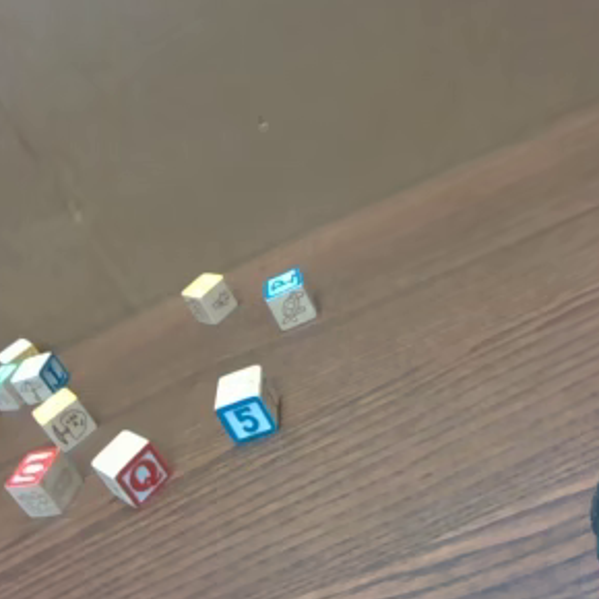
[INFO] the pale cube located at (42,486) real width (inches): 1.6
[INFO] depth order the pale cube located at (42,486) vs the cream cube located at (65,420) - farther: cream cube
